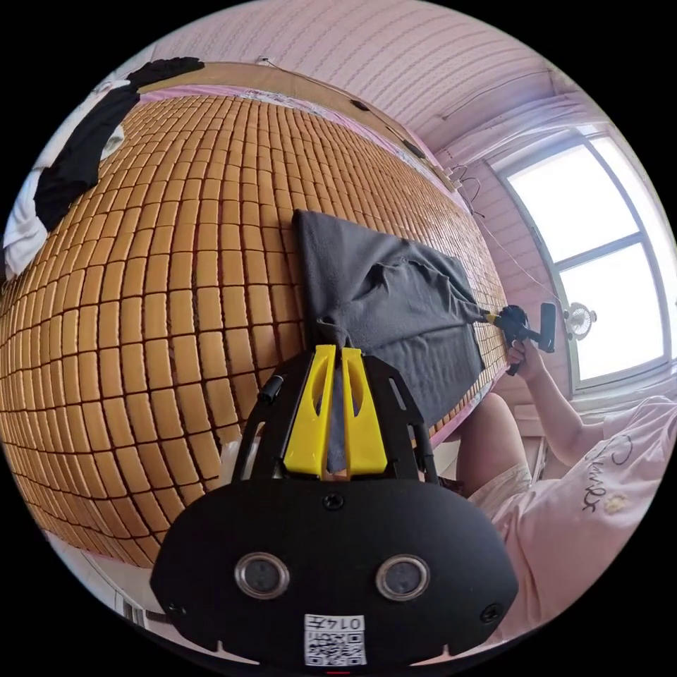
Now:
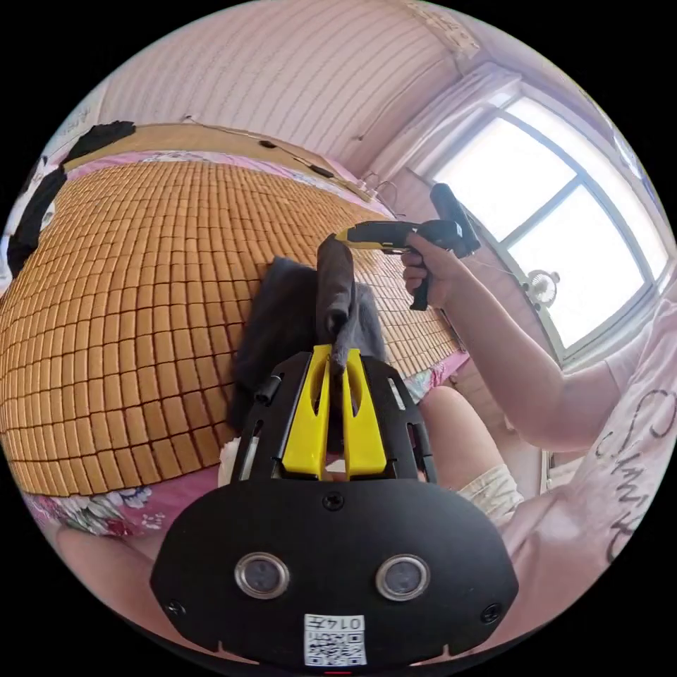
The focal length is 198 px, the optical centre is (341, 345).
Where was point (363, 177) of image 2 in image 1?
[440, 157]
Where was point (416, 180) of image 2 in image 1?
[491, 175]
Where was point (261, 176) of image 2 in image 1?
[376, 150]
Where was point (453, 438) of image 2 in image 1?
[500, 438]
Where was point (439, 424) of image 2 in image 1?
[492, 426]
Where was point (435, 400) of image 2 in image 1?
[490, 406]
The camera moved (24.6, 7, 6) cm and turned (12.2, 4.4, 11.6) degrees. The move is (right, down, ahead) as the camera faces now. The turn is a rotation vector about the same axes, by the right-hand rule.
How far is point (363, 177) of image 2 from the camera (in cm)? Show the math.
Same point in image 1: (440, 157)
Lens distortion: too large to triangulate
Depth: about 161.1 cm
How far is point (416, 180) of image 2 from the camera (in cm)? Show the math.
Same point in image 1: (491, 175)
Lens distortion: too large to triangulate
Depth: about 146.1 cm
